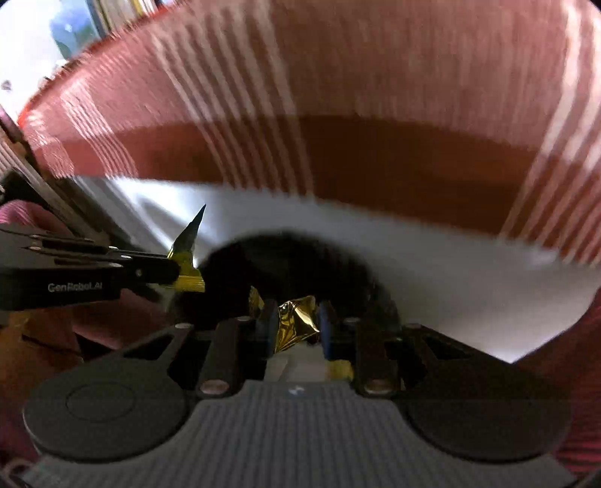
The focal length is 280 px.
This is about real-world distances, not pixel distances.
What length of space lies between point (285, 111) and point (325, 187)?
5.8 cm

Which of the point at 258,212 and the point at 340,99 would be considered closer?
the point at 340,99

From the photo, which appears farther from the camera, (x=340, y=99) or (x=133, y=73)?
(x=133, y=73)

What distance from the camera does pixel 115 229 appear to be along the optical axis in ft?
2.720

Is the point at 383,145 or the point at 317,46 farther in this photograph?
the point at 383,145

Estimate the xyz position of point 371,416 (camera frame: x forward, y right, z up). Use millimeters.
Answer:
(46, 15, -35)

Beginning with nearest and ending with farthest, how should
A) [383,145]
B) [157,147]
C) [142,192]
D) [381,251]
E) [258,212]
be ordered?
[383,145] < [157,147] < [381,251] < [258,212] < [142,192]

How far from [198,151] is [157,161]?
0.215 feet

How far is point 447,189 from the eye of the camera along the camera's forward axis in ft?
0.427

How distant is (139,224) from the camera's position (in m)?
0.652

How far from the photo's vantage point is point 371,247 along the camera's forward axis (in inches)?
11.61

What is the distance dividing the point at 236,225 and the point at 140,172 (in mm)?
166

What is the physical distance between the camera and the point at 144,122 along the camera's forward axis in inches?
7.46

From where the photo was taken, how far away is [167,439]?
3.7 centimetres

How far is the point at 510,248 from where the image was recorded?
0.655ft

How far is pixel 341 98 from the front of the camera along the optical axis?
11.5cm

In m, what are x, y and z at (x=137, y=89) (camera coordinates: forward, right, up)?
(0.159, -0.117, 0.110)

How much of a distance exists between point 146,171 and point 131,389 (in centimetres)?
26.3

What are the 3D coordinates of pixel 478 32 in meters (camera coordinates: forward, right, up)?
(0.062, 0.065, 0.074)

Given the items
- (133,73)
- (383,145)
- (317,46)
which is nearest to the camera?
(317,46)

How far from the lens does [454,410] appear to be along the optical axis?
4.3 cm

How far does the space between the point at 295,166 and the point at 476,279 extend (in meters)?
0.228

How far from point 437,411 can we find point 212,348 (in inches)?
2.42
